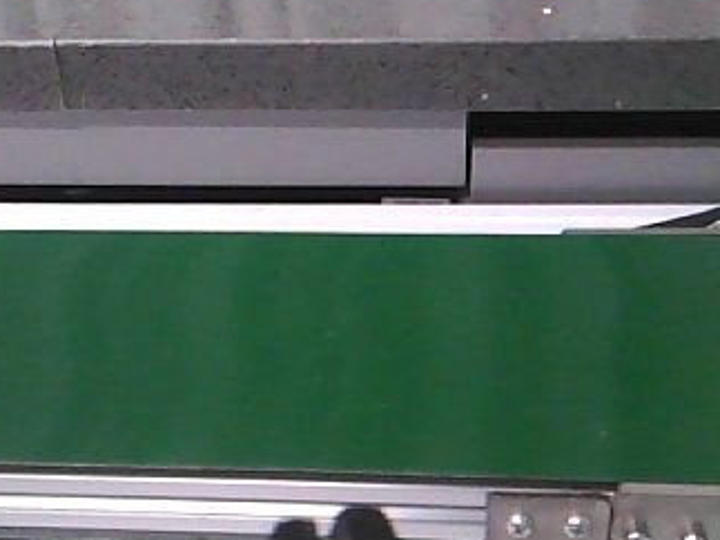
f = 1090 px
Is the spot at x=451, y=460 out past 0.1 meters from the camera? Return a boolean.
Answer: true
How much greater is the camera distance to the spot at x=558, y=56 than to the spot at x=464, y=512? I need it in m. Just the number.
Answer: 0.256
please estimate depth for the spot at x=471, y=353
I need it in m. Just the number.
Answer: 0.357
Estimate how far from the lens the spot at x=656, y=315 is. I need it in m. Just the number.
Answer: 0.375
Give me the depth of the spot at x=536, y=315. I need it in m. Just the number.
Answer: 0.376
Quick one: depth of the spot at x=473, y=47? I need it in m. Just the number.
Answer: 0.568
